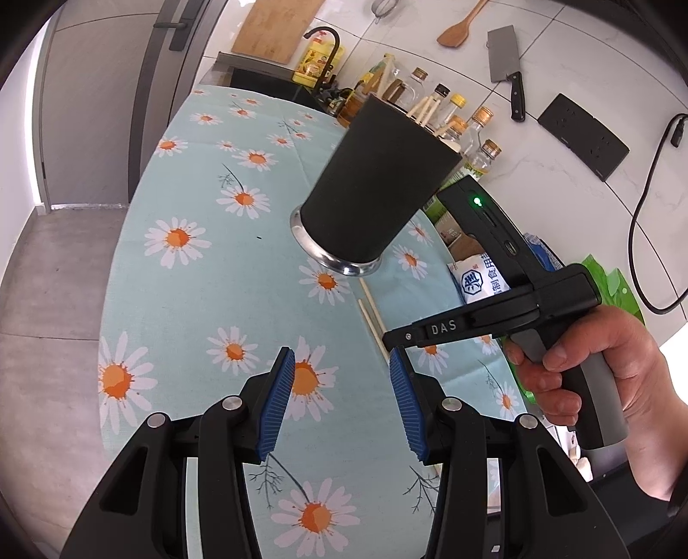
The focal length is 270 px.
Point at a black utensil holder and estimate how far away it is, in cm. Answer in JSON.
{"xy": [379, 184], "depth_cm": 21.2}
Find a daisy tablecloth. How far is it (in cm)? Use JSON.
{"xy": [193, 280], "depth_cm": 18.8}
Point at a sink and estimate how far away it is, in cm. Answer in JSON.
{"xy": [267, 81], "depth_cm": 79.1}
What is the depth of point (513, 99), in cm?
33.9
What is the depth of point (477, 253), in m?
0.398
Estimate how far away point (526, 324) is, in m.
0.120
